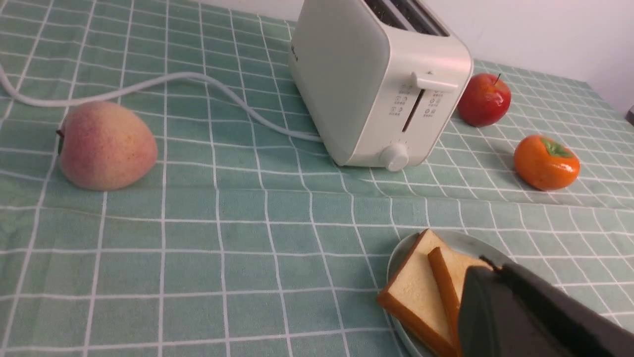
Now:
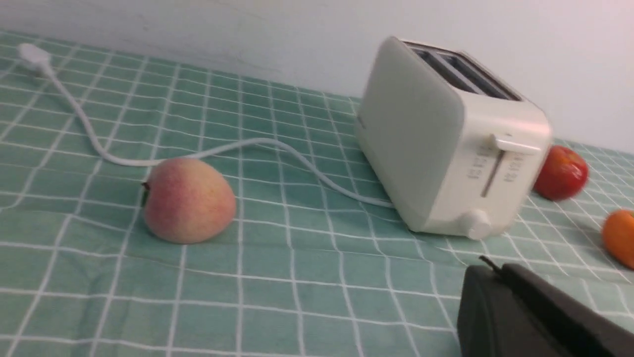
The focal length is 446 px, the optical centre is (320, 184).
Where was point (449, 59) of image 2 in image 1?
out of view
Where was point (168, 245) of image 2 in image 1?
[88, 193]
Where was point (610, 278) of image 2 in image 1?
[518, 201]
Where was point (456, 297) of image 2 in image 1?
[373, 225]
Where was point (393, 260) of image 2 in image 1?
[316, 194]
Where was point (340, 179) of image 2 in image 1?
[270, 113]
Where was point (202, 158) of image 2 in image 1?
[124, 96]
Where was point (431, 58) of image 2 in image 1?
out of view
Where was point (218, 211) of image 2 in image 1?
[136, 159]
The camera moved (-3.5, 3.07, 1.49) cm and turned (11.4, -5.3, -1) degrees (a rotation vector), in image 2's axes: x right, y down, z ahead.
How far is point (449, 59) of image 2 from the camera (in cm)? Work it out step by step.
In image 1: out of view, so can't triangulate
Depth by eye ~ 55.7 cm
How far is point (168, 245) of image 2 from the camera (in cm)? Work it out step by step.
In image 1: (88, 193)
Lens distortion: small
Corrected for the turn = (88, 193) rotated by (-11.4, 5.3, 1) degrees = (133, 277)
Parallax in x = 133 - 168 = -35 px
Pixels from centre = 133 - 320 = -187 px
Depth = (focal length * move right - pixels from centre * move ahead) / parallax = (446 * (-3.5) - (-187) * 1.49) / (-35) = (-1561 - (-278.63)) / (-35) = -1282.37 / (-35) = 36.6 cm
